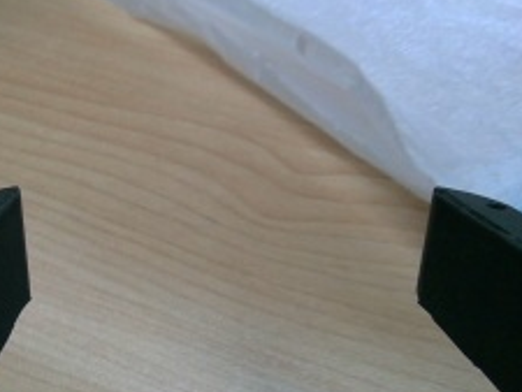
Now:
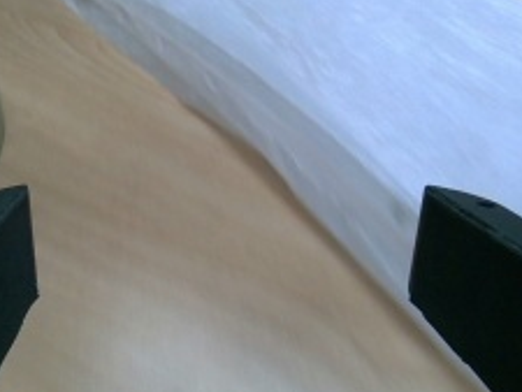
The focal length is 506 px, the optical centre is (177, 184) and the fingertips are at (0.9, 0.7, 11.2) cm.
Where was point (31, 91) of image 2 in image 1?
[3, 21]
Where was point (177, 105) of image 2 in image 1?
[129, 17]
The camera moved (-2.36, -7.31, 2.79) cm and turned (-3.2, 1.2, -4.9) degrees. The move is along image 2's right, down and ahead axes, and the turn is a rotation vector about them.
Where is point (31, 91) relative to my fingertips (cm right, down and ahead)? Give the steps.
In image 1: (3, 21)
Lens distortion: small
Without the rotation = (3, 21) rotated by (3.2, -1.2, 4.9) degrees = (4, -27)
Parallax in y = -27 − 91 = -118 px
Pixels from centre = -27 − 184 = -211 px
Depth = (focal length × move down − pixels from centre × move ahead) / parallax = (506 × (-7.31) − (-211) × 2.79) / (-118) = (-3698.86 − (-588.69)) / (-118) = -3110.17 / (-118) = 26.4 cm
Right of the camera = (x − centre x) × depth / focal length = (31 − 177) × 26.4 / 506 = -7.6 cm
Down from the camera = (y − centre y) × depth / focal length = (91 − 184) × 26.4 / 506 = -4.9 cm
Offset = (right, down, depth) − fingertips = (-7.6, -4.9, 26.4) − (0.9, 0.7, 11.2) = (-8.5, -5.6, 15.2) cm
Would closing now pinch that exact spot? no
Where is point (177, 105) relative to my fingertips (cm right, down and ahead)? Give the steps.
In image 1: (129, 17)
Lens distortion: small
Without the rotation = (129, 17) rotated by (3.2, -1.2, 4.9) degrees = (133, -19)
Parallax in y = -19 − 105 = -124 px
Pixels from centre = -19 − 184 = -203 px
Depth = (focal length × move down − pixels from centre × move ahead) / parallax = (506 × (-7.31) − (-203) × 2.79) / (-124) = (-3698.86 − (-566.37)) / (-124) = -3132.49 / (-124) = 25.3 cm
Right of the camera = (x − centre x) × depth / focal length = (177 − 177) × 25.3 / 506 = 0.0 cm
Down from the camera = (y − centre y) × depth / focal length = (105 − 184) × 25.3 / 506 = -4.0 cm
Offset = (right, down, depth) − fingertips = (0.0, -4.0, 25.3) − (0.9, 0.7, 11.2) = (-0.9, -4.7, 14.1) cm
Would closing now pinch that exact spot? no
